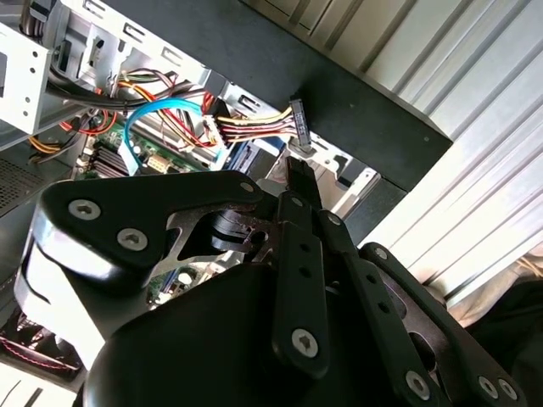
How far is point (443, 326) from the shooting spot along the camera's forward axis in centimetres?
9.7

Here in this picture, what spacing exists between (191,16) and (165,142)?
23.4 cm

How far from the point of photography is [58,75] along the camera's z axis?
243mm

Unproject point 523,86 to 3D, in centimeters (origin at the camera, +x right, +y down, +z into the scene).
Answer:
(24.1, -11.0, 31.5)

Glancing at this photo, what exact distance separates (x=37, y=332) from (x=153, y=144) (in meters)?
0.26

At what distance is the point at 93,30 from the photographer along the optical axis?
0.28m

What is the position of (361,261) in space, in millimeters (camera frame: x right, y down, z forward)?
(28, 18, 102)

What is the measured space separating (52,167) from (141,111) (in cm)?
26.3

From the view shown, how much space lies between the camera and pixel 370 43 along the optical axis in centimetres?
31.3

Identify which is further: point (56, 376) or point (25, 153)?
point (25, 153)

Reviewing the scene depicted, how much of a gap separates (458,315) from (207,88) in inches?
27.95

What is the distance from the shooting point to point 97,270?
69 mm

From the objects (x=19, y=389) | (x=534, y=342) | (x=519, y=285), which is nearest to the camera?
(x=534, y=342)

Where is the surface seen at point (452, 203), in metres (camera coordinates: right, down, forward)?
(0.210, 0.002, 0.385)

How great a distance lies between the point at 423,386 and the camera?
0.222 ft

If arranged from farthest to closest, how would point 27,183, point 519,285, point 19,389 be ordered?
1. point 19,389
2. point 519,285
3. point 27,183

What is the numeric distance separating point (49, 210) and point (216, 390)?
1.94 inches

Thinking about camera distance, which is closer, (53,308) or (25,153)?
(53,308)

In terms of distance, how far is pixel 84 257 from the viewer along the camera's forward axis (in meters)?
0.07

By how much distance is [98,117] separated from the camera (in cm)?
36.3

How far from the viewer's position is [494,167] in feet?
1.17

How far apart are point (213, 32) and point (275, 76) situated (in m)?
0.04

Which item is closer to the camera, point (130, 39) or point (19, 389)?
point (130, 39)
